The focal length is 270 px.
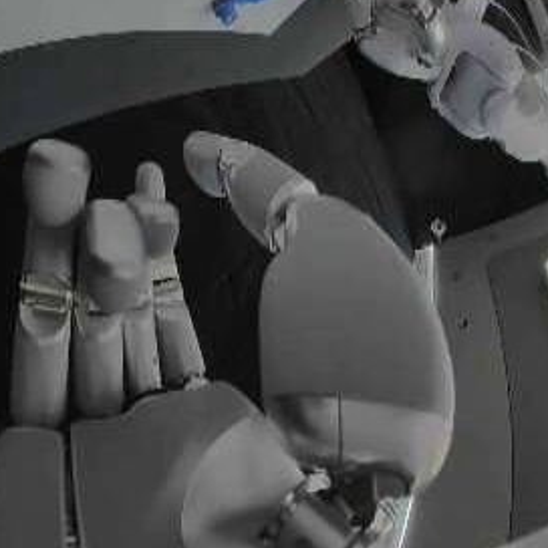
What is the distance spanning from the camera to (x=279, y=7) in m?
0.276

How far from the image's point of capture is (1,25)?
6.9 cm

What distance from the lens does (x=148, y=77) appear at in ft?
0.871

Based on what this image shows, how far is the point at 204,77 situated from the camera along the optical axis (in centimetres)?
37.5

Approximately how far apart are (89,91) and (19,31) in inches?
5.29

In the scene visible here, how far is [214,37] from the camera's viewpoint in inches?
10.85

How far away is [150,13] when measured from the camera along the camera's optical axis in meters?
0.158

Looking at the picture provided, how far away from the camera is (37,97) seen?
0.151 m

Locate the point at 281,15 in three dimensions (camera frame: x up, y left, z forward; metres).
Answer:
(0.279, -0.025, 0.303)

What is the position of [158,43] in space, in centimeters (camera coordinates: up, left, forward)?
(18.9, 11.1, 21.6)

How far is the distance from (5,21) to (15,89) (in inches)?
3.00

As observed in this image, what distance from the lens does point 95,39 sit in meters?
0.150

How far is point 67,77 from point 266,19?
0.839 feet

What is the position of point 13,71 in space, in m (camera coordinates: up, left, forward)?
(0.115, 0.182, 0.107)

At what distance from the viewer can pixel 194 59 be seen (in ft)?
0.978
